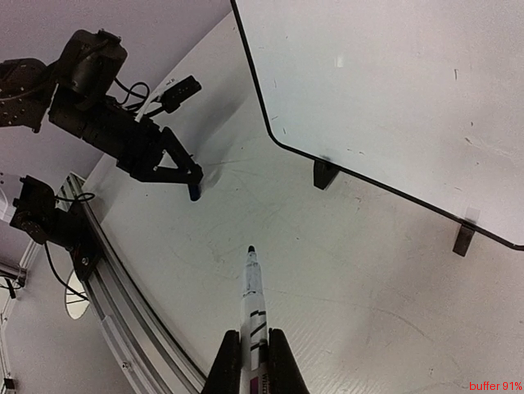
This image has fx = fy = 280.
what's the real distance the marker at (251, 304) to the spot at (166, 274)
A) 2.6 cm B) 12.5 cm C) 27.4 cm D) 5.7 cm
C
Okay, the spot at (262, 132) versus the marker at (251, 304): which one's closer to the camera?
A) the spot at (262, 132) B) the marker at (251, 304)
B
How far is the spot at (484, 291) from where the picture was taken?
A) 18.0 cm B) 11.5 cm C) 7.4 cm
A
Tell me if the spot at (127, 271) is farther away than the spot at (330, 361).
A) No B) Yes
B
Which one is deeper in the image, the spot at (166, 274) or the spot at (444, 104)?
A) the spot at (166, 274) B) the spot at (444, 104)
A
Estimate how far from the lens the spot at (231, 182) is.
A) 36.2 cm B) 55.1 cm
A
